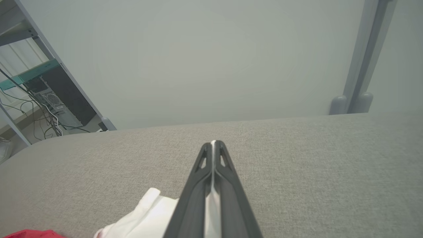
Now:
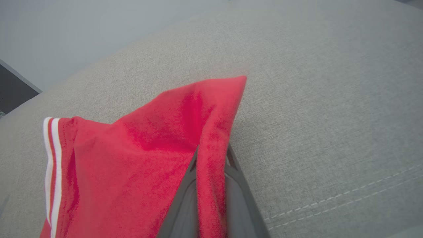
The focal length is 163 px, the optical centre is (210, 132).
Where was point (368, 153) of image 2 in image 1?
out of view
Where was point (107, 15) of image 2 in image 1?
[190, 56]
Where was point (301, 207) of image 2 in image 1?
out of view
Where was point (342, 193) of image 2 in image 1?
out of view
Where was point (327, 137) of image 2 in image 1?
out of view
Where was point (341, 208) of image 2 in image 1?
out of view
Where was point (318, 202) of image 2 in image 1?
out of view
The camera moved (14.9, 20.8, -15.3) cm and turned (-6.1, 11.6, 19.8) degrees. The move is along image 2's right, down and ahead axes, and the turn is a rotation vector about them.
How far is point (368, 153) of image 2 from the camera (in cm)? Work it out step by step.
Same point in image 1: out of view, so can't triangulate
Depth ≈ 11.1 cm
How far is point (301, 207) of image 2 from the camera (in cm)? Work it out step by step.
Same point in image 1: out of view, so can't triangulate
Depth ≈ 10.8 cm
